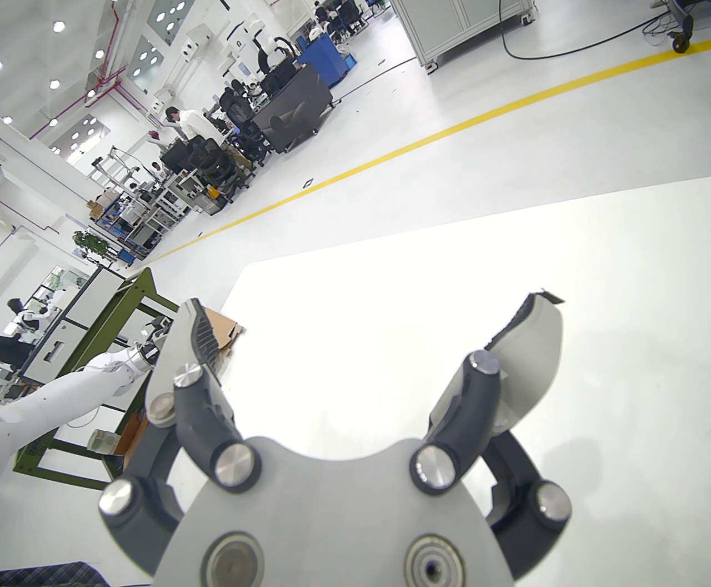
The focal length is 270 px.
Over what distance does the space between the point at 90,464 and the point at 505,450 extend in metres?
2.928

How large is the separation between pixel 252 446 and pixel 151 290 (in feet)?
3.753

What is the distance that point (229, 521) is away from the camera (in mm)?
50

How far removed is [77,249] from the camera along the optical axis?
4.335m

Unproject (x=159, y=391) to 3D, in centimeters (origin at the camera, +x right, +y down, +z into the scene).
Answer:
(-6.0, 3.6, 8.0)

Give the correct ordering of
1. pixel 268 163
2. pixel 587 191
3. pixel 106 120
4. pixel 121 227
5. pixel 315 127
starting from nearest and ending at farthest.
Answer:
1. pixel 587 191
2. pixel 315 127
3. pixel 268 163
4. pixel 121 227
5. pixel 106 120

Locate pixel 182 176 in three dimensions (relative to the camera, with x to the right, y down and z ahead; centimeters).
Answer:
(-228.9, -137.8, 357.6)

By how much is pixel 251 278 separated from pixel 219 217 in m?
3.360

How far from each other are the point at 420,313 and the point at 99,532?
2.333 metres

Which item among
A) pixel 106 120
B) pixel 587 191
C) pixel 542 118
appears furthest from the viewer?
pixel 106 120

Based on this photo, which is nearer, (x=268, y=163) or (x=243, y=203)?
(x=243, y=203)

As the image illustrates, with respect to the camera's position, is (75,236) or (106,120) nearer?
(75,236)

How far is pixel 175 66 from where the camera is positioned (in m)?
4.672

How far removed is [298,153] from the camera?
3.241 meters

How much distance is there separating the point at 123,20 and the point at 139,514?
7669mm

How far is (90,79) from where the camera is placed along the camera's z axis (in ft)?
16.330

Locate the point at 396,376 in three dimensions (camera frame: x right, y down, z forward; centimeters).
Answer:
(6.4, 13.2, 35.3)

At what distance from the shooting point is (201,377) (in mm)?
78

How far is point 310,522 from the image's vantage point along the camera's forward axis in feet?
0.163

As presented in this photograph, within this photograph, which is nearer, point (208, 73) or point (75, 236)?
point (75, 236)

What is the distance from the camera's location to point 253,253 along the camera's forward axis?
7.544 feet

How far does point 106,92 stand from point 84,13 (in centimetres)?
169.1

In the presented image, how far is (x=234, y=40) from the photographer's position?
364.9cm
